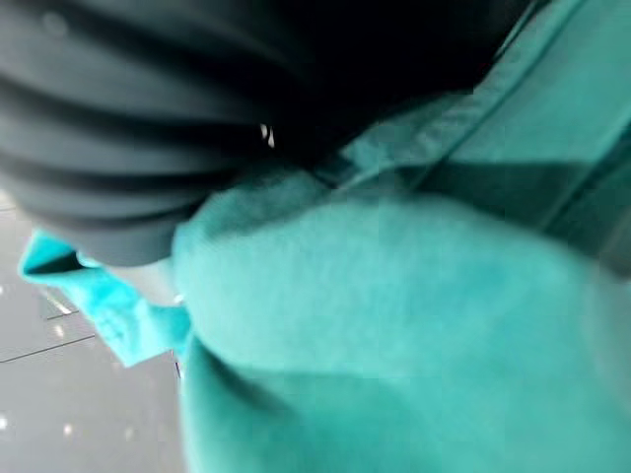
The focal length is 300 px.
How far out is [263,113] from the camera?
7.0 cm

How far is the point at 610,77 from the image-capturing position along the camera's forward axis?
7.1cm

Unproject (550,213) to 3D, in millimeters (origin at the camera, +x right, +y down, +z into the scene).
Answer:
(58, -8, 71)

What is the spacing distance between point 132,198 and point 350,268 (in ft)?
0.17

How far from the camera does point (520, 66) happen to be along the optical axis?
0.08 meters

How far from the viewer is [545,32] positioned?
0.07 metres

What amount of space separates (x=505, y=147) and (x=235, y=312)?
7.9 cm

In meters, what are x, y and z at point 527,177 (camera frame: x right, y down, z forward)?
(0.055, -0.017, 0.074)

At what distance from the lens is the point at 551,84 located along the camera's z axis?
76 millimetres

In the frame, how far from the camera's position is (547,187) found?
72 mm

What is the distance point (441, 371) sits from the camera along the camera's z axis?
59 millimetres

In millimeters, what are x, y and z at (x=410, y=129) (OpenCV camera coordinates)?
(27, -31, 79)

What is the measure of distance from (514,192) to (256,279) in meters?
0.07

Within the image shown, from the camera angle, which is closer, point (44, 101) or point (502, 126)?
point (44, 101)

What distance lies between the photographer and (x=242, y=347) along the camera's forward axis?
69 millimetres

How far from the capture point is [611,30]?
0.07 meters

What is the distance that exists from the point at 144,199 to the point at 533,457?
91 millimetres

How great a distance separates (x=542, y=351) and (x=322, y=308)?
4.1 centimetres

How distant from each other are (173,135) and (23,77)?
2.4 centimetres

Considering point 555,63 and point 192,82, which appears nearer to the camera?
point 192,82
